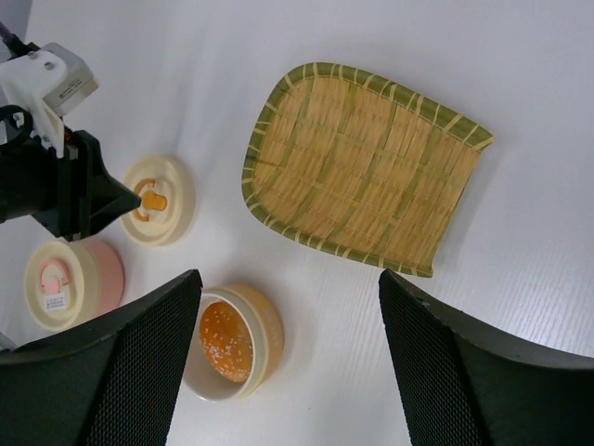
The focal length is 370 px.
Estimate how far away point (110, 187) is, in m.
0.349
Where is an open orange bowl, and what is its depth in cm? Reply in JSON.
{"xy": [237, 342], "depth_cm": 35.4}
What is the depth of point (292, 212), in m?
0.366
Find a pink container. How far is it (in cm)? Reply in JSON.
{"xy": [65, 283], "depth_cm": 45.1}
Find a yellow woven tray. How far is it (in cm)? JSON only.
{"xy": [368, 167], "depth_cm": 34.7}
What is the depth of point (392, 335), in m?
0.129
